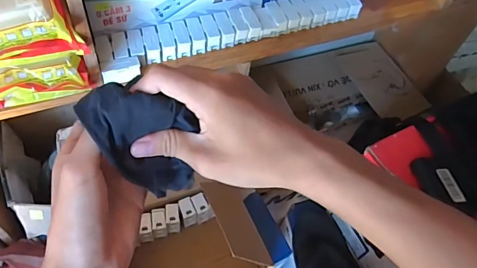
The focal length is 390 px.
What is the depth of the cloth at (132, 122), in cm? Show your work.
Edges: (91, 90), (189, 187)
Actual span ≈ 10.7 cm
Span in pixels = sqrt((189 - 91)^2 + (187 - 90)^2) = 138 px
Distance from the camera = focal length * actual span / span in pixels = 390 * 10.7 / 138 = 30.2 cm
